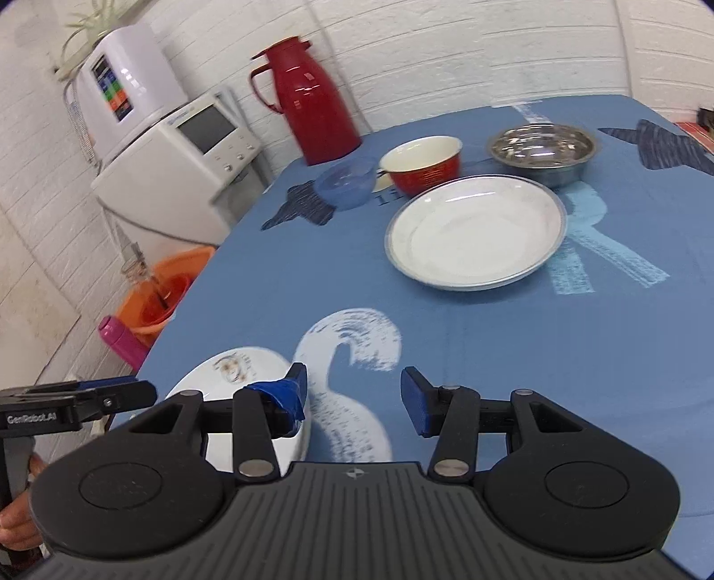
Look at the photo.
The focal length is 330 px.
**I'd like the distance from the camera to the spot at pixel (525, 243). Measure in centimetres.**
28.2 centimetres

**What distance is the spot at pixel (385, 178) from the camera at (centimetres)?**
50.7 centimetres

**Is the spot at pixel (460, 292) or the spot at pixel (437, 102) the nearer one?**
the spot at pixel (460, 292)

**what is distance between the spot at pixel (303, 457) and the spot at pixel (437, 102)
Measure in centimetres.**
73.4 centimetres

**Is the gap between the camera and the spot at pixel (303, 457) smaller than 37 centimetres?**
yes

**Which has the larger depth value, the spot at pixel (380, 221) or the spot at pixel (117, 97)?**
the spot at pixel (117, 97)

